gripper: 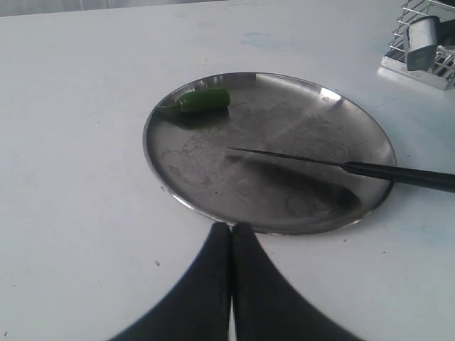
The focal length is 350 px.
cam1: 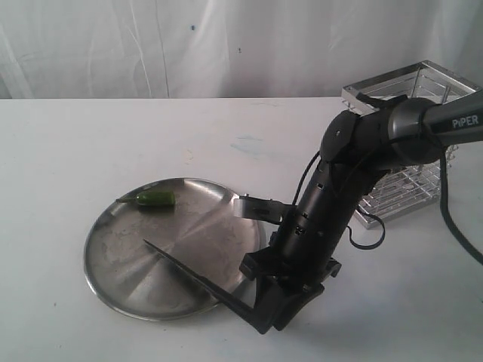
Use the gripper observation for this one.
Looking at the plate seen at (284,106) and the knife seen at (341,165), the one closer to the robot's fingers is the knife.
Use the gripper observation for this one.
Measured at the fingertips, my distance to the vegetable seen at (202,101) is 0.30m.
